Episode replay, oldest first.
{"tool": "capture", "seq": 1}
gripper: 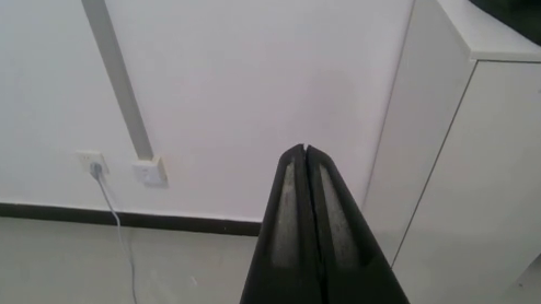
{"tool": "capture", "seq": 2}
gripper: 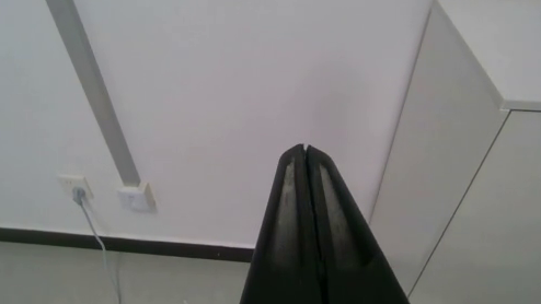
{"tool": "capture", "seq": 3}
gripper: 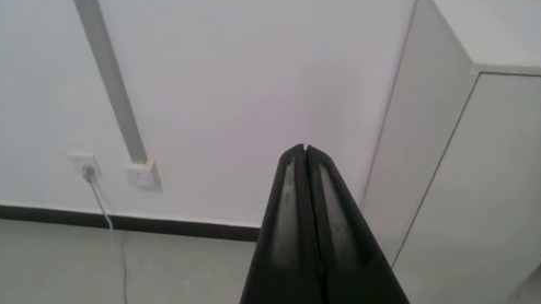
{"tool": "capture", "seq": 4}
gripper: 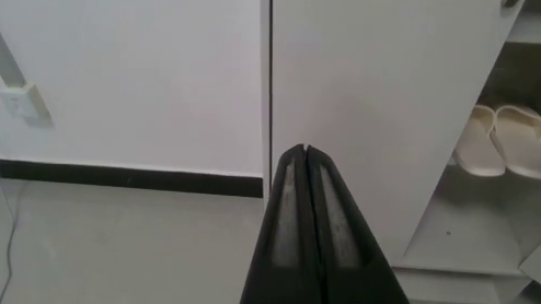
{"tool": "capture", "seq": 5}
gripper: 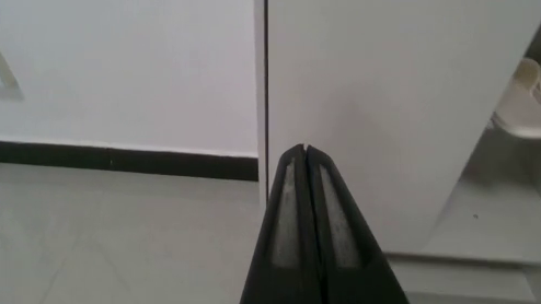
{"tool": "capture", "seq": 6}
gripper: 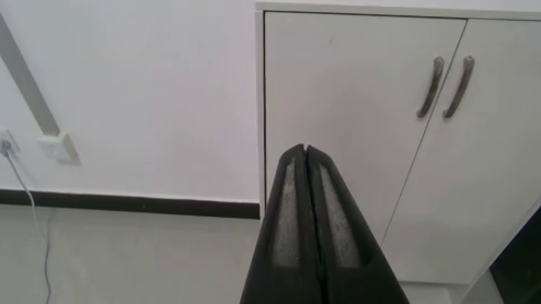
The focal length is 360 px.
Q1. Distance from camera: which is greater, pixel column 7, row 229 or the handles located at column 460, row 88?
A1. Pixel column 7, row 229 is deeper.

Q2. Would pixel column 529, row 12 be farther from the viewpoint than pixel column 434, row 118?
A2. No.

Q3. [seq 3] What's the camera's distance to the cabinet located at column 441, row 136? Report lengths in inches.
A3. Approximately 16.3 in.

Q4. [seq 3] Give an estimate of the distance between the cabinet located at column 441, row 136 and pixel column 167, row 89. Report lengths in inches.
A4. Just about 19.3 in.

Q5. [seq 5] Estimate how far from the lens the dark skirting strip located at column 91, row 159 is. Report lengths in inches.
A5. Close to 30.0 in.

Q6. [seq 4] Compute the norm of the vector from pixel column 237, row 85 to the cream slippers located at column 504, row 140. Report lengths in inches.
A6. Just about 17.7 in.

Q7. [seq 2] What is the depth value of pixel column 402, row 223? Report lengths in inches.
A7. I'd say 21.4 in.

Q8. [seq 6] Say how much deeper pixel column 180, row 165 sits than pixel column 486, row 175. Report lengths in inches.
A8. My estimate is 14.6 in.

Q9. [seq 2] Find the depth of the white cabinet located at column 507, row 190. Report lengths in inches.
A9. Depth: 13.6 in.

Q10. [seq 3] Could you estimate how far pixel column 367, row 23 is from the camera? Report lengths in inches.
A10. Roughly 22.5 in from the viewpoint.

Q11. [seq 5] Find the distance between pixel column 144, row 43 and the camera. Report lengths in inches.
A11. About 23.5 in.

